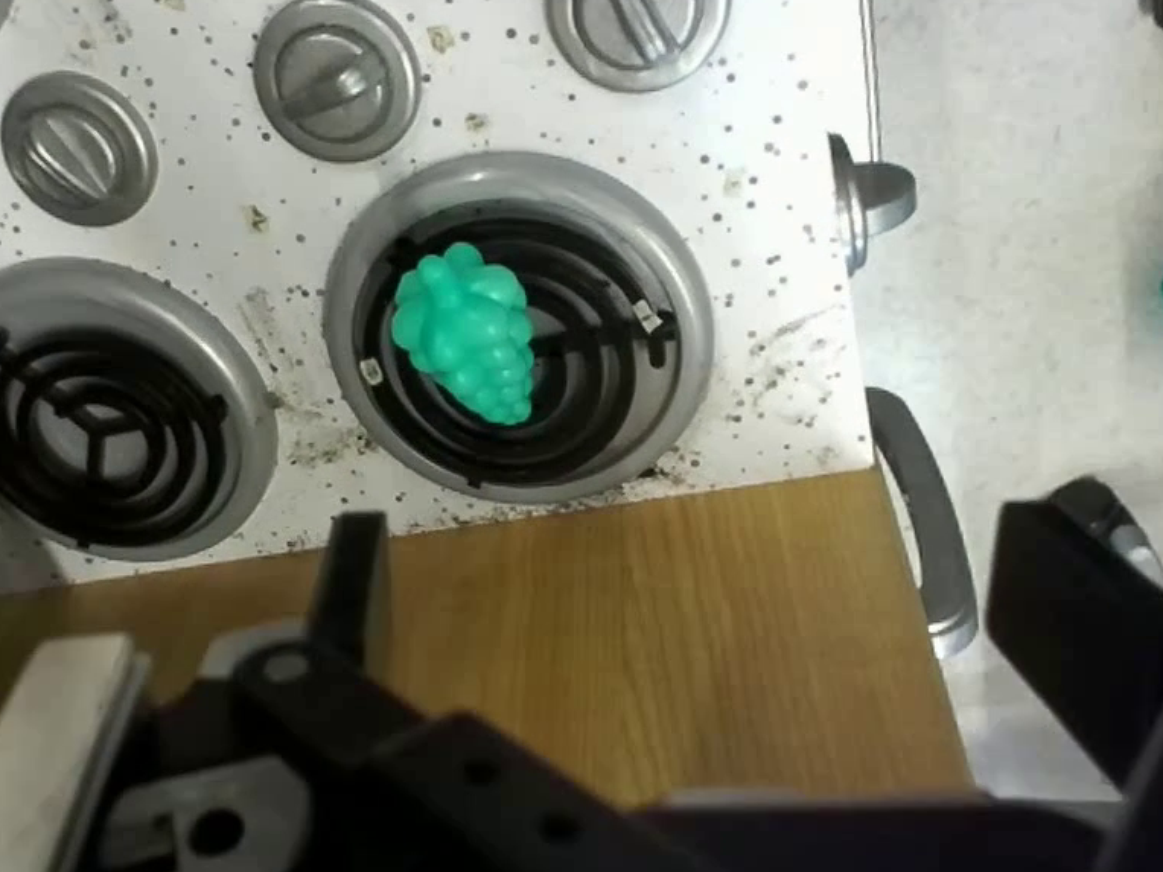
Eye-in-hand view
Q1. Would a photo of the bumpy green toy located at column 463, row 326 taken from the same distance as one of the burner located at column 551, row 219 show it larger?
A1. no

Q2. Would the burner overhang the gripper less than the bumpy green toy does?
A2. no

